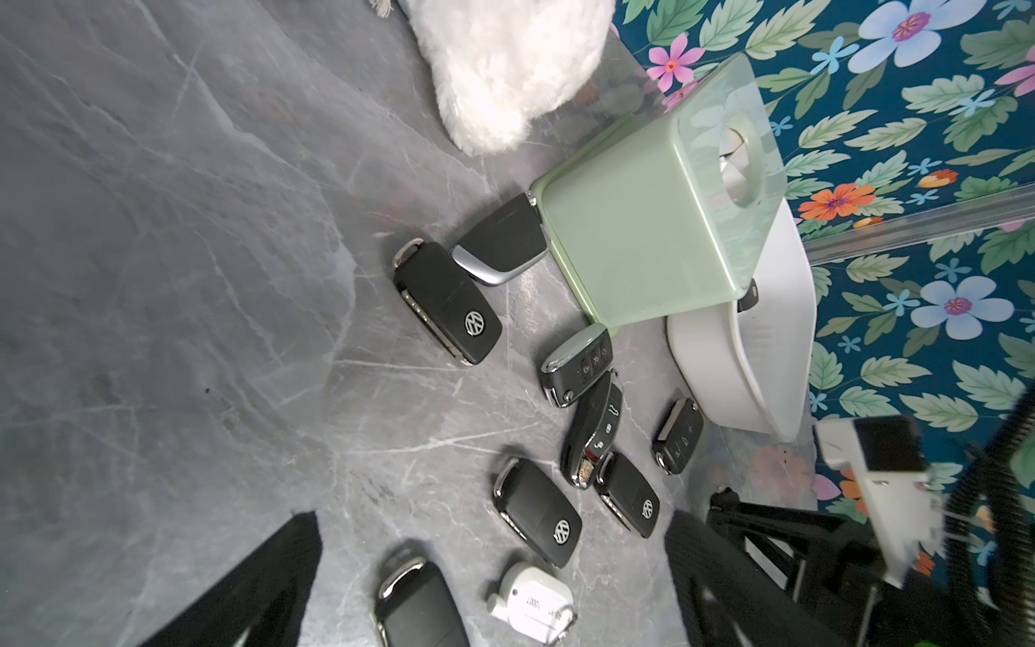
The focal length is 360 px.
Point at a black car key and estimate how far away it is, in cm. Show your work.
Pixel: (436, 288)
Endpoints: (402, 248), (490, 350)
Size in the image = √((490 - 402)² + (350 - 248)²) = 135 px
True size ≈ 6.8 cm
Depth = focal length × true size / size in the image = 360 × 6.8 / 135 = 18.1 cm
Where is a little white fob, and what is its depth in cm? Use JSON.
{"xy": [533, 598], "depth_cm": 19.8}
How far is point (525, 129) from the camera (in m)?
0.21
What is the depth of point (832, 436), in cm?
22.9
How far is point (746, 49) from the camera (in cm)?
38.8
